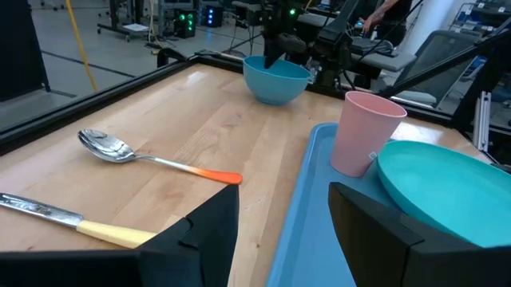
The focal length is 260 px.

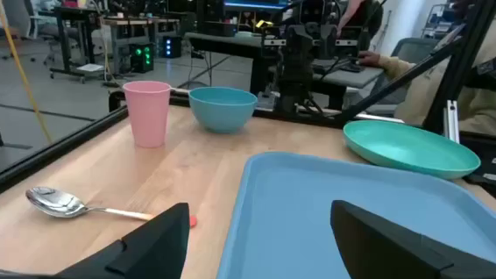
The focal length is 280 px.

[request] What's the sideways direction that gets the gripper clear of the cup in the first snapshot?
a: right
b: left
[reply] b
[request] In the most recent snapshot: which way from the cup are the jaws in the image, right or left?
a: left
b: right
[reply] b
